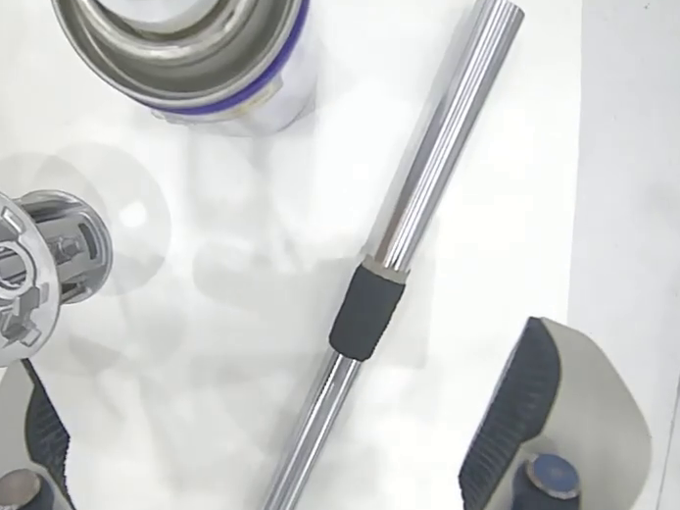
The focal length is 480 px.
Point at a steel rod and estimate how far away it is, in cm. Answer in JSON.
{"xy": [433, 150], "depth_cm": 16.3}
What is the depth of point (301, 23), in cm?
8.6
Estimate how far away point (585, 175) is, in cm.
73.2
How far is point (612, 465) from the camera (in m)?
0.08
